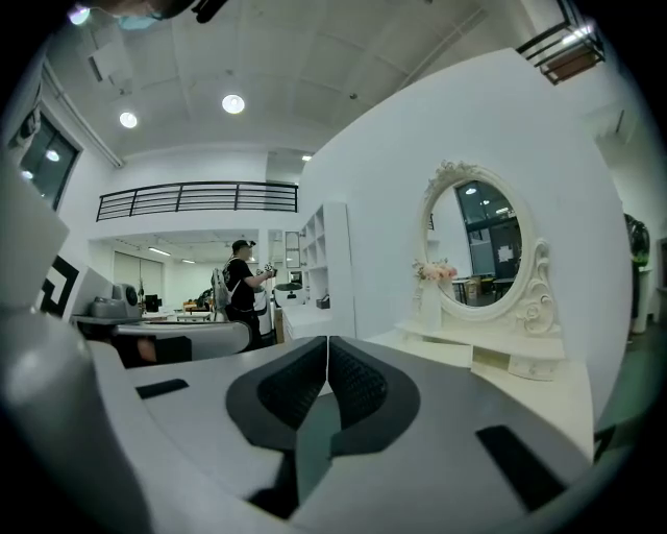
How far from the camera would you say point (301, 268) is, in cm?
234.5
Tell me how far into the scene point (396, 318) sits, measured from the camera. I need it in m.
0.961
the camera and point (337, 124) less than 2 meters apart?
Nope
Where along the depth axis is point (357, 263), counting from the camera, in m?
1.411
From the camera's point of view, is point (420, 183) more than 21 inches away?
Yep
